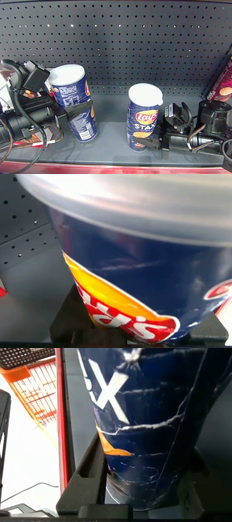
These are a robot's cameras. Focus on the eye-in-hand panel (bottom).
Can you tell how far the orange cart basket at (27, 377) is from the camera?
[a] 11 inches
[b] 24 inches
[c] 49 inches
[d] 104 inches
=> b
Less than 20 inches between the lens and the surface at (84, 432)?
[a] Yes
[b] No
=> a
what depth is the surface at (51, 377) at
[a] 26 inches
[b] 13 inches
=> a
